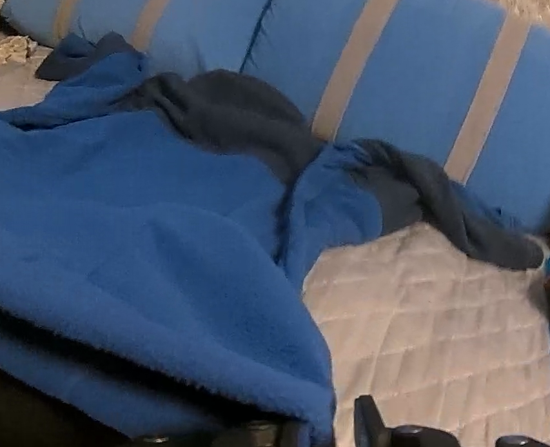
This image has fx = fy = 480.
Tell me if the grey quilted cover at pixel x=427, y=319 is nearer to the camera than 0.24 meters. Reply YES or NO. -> NO.
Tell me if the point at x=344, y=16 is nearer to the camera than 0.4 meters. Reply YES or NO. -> NO.
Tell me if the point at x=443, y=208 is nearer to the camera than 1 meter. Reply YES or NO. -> YES.
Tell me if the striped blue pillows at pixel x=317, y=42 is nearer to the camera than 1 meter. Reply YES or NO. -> YES.
